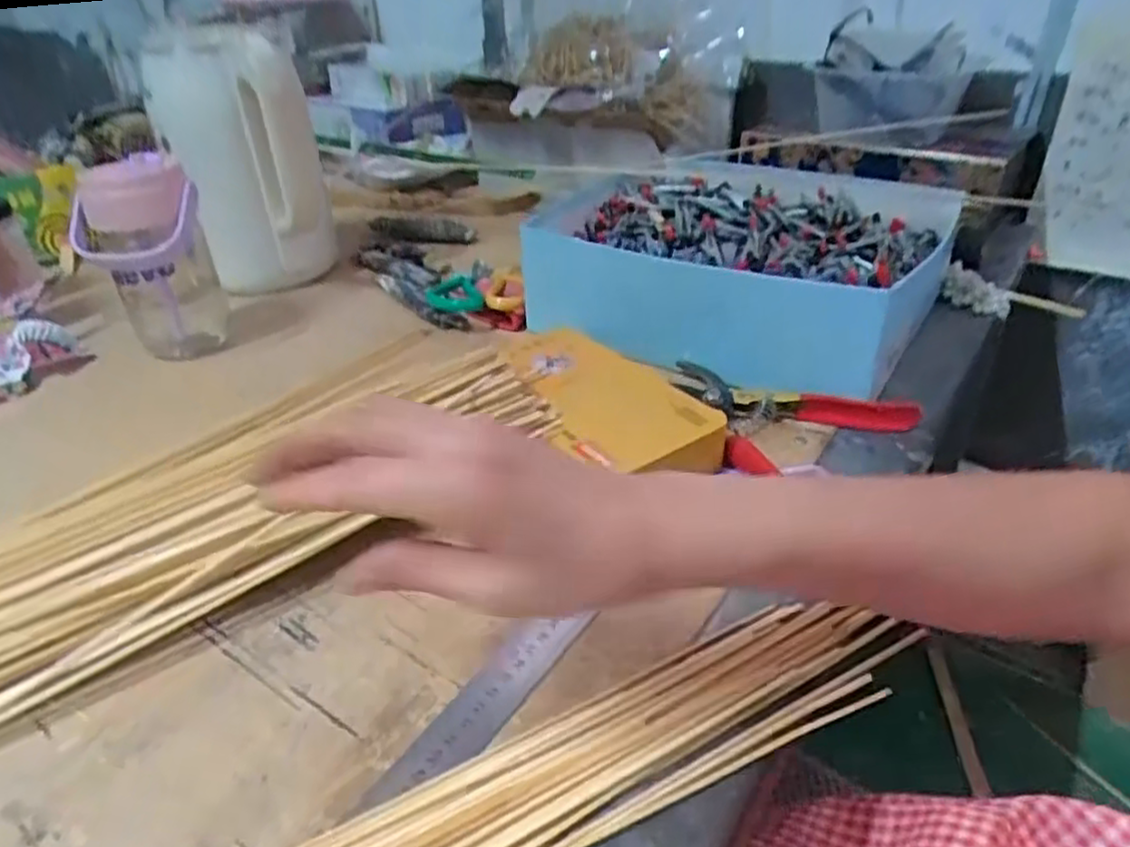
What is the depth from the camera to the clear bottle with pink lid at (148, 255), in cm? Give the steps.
Edges: (130, 155), (188, 359)
Real span parallel to the image plane: about 18.0 cm
Apparent span = sqrt((188 - 130)^2 + (359 - 155)^2) = 212 px
Focal length: about 730 px
Distance from the camera = focal length * real span / apparent span = 730 * 18.0 / 212 = 62.0 cm
